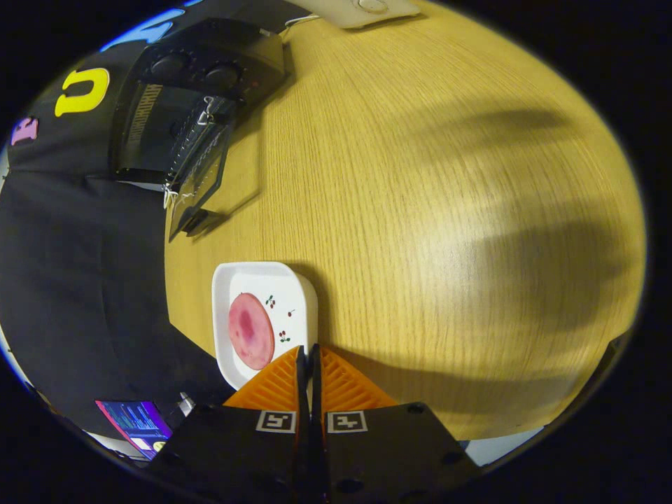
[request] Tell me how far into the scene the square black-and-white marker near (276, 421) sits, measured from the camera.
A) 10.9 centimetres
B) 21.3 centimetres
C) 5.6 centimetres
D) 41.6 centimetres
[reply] C)
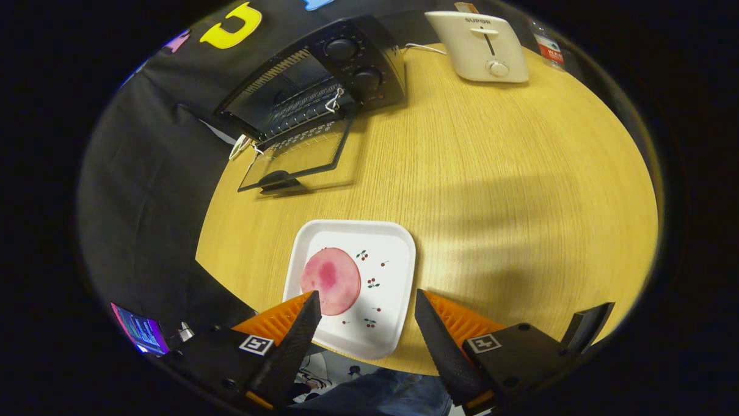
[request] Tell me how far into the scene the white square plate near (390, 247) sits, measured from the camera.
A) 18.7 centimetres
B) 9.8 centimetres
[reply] A)
